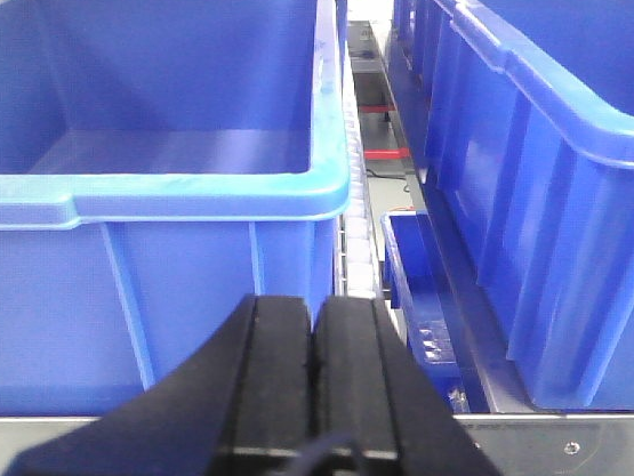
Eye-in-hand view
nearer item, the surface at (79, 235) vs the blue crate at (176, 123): the surface at (79, 235)
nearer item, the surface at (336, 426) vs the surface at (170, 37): the surface at (336, 426)
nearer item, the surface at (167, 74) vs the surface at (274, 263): the surface at (274, 263)
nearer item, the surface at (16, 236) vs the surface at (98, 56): the surface at (16, 236)
